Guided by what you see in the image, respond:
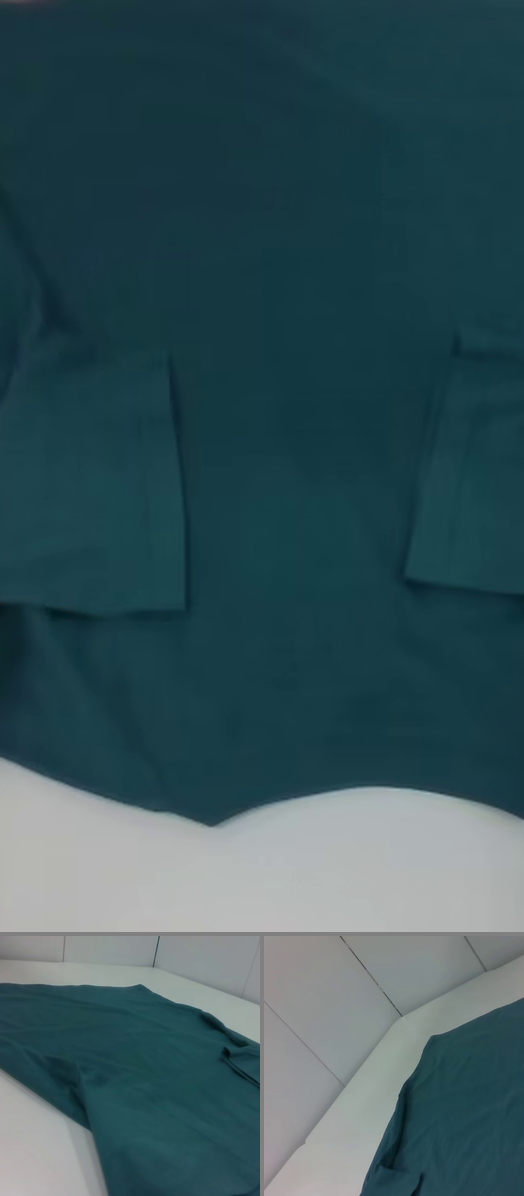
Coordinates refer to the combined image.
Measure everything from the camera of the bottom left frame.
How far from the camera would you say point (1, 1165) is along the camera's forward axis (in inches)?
9.61

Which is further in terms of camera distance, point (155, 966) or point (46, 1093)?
point (155, 966)

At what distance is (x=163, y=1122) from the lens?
1.078ft

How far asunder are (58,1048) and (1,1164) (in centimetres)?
22.5

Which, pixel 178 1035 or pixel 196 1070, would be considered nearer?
pixel 196 1070

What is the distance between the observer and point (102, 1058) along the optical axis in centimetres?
44.3

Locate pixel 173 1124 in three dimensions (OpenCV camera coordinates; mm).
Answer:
(43, 58, 329)

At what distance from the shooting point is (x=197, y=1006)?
820 mm

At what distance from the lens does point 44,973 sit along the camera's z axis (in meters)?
0.846

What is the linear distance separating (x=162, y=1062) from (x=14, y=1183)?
28.4 cm

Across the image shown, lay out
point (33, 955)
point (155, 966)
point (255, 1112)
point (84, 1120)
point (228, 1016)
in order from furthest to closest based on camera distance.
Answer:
point (155, 966) > point (33, 955) > point (228, 1016) > point (255, 1112) > point (84, 1120)

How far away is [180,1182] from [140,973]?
0.939 meters

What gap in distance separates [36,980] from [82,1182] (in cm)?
62.4

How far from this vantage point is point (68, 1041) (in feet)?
1.567

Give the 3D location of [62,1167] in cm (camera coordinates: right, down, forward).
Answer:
(-5.2, 7.8, 25.4)

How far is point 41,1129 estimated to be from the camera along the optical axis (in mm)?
291

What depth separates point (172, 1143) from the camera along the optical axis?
298 millimetres
